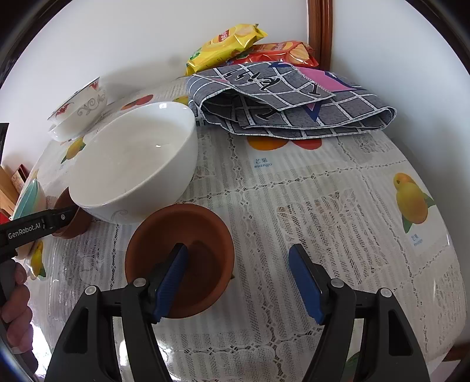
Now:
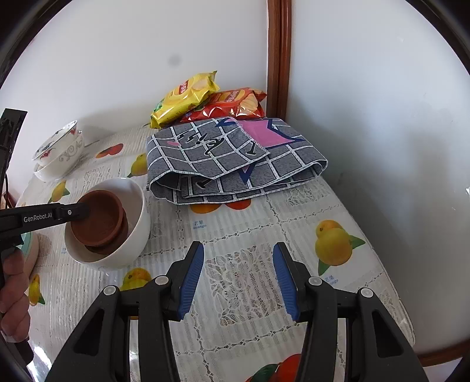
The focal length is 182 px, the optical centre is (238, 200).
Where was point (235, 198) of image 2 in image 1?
[304, 136]
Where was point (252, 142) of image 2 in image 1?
[313, 84]
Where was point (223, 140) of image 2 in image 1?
[279, 80]
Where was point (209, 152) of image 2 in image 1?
[265, 89]
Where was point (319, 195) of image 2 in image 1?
[387, 148]
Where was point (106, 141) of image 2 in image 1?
[133, 95]
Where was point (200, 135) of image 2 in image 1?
[251, 74]
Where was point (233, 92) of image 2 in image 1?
[278, 44]
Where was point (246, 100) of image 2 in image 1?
[296, 49]
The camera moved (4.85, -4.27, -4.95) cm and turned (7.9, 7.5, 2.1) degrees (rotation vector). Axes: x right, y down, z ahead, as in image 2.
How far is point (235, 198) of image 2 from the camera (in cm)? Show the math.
Same point in image 1: (304, 136)
Lens distortion: too large to triangulate
Depth ≈ 24.0 cm
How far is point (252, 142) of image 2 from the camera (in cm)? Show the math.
Same point in image 1: (313, 84)
Lens distortion: too large to triangulate
Depth ≈ 28.2 cm
